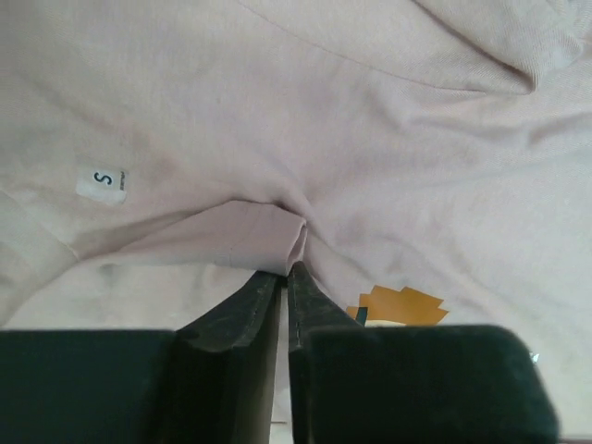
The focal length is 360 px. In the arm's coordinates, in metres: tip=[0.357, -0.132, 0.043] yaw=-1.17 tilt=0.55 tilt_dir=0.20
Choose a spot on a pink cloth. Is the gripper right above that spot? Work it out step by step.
Pink cloth: pixel (278, 232)
Going straight down, the gripper lands at: (279, 241)
Gap right in the image ≈ -0.002 m
Gap up in the image ≈ 0.012 m
Image right, in the arm's axes = (cos(yaw), sin(yaw)) = (cos(-1.17), sin(-1.17)) = (0.390, -0.921)
Image up, in the arm's axes = (-sin(yaw), cos(yaw)) = (0.921, 0.390)
Move = gap right × image right + gap up × image up = -0.002 × (0.390, -0.921) + 0.012 × (0.921, 0.390) = (0.010, 0.007) m
New position = tip + move = (0.357, -0.132) + (0.010, 0.007) = (0.367, -0.125) m
Distance to move = √(0.010² + 0.007²) = 0.012 m
Lined up (within 0.02 m)? 0.012 < 0.02, so yes
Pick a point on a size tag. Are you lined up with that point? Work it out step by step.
Size tag: pixel (103, 183)
Going straight down, the gripper lands at: (279, 241)
Gap right in the image ≈ -0.076 m
Gap up in the image ≈ 0.031 m
Image right, in the arm's axes = (cos(yaw), sin(yaw)) = (cos(-1.17), sin(-1.17)) = (0.390, -0.921)
Image up, in the arm's axes = (-sin(yaw), cos(yaw)) = (0.921, 0.390)
Move = gap right × image right + gap up × image up = -0.076 × (0.390, -0.921) + 0.031 × (0.921, 0.390) = (-0.001, 0.082) m
New position = tip + move = (0.357, -0.132) + (-0.001, 0.082) = (0.356, -0.050) m
Distance to move = √((-0.001)² + 0.082²) = 0.082 m
Lined up (within 0.02 m)? 0.082 ≥ 0.02, so no
